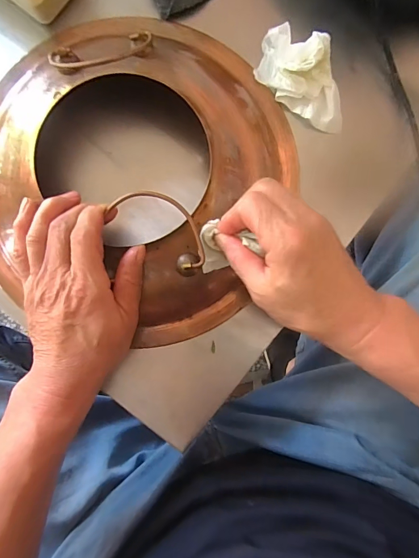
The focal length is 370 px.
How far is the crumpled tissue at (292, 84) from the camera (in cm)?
32.4
